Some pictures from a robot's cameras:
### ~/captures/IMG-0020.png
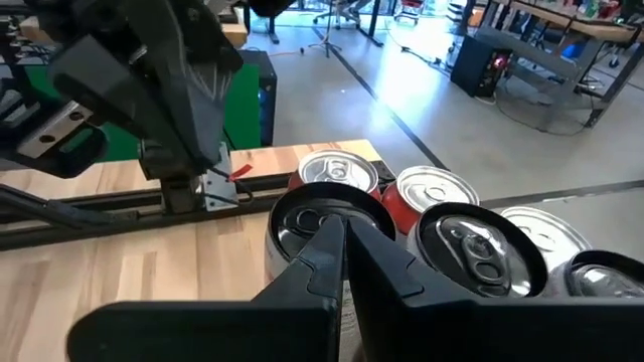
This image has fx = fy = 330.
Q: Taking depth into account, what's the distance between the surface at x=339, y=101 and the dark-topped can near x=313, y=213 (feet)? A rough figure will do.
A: About 9ft.
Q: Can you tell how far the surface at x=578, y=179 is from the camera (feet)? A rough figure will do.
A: About 7ft from the camera.
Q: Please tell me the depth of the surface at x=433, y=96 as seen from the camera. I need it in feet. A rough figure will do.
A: 10ft.
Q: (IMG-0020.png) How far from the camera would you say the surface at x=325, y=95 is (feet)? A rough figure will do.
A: Close to 9ft.
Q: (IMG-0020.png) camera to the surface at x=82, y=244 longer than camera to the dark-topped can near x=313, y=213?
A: Yes
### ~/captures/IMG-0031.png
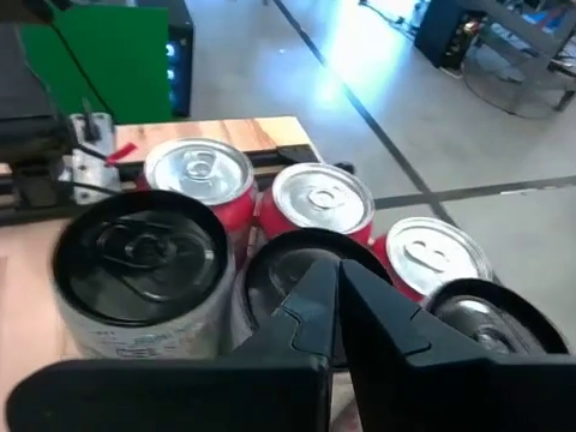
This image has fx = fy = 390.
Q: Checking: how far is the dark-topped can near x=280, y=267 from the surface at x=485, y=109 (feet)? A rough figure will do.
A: approx 10ft
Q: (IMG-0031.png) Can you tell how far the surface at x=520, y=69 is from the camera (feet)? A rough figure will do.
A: I'd estimate 10ft.
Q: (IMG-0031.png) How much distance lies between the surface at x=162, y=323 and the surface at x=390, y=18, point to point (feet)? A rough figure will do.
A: roughly 13ft
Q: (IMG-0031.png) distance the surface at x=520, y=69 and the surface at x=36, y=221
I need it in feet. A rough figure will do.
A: Just about 11ft.
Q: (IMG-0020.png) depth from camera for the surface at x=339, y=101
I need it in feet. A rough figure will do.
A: The camera is 9ft from the surface at x=339, y=101.
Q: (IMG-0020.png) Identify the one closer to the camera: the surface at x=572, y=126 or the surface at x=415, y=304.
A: That would be the surface at x=415, y=304.
